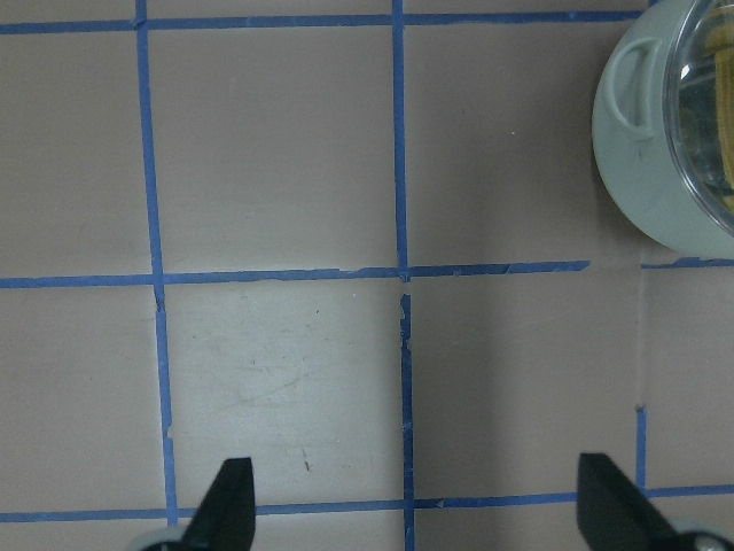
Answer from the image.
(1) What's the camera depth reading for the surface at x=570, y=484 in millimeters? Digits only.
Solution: 545
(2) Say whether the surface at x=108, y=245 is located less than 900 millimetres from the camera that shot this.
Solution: Yes.
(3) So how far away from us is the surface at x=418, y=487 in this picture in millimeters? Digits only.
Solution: 541
